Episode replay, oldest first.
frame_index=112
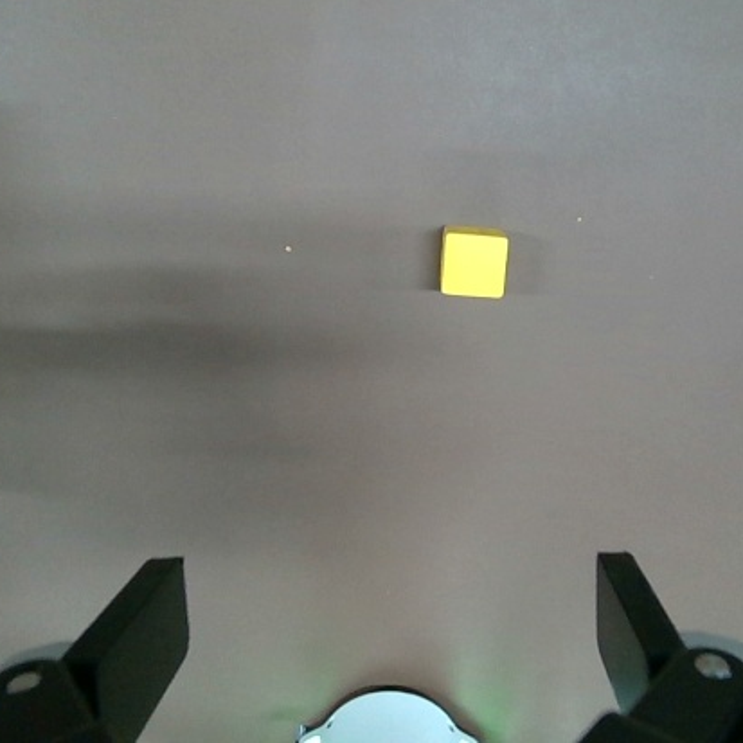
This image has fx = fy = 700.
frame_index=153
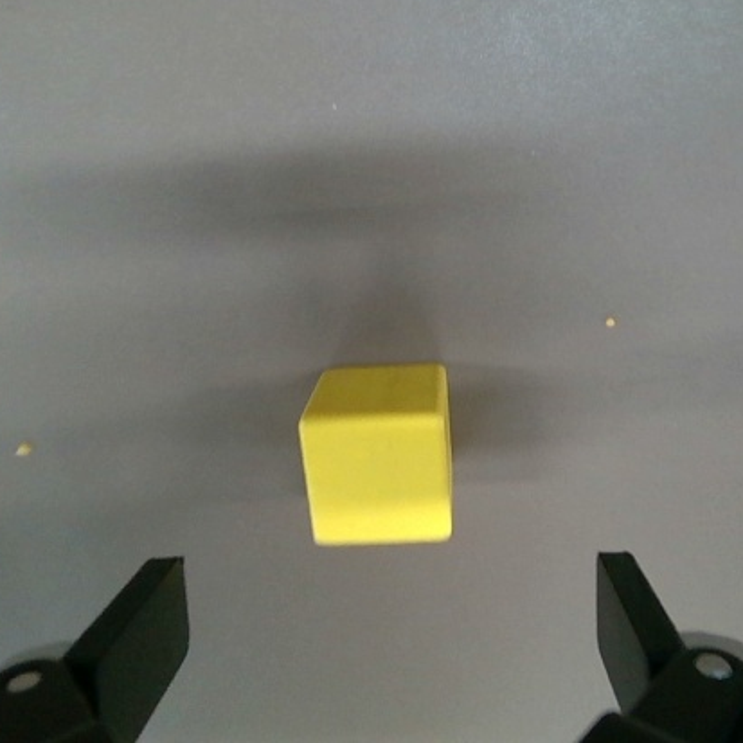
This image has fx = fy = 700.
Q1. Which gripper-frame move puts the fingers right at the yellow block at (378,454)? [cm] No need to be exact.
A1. Left 1 cm, up 0 cm, forward 7 cm

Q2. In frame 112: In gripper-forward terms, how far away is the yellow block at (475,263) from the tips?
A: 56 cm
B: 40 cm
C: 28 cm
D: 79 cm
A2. B

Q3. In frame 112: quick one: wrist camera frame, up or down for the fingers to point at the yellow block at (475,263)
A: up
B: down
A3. A

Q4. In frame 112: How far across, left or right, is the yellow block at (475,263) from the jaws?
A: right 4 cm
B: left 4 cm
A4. A

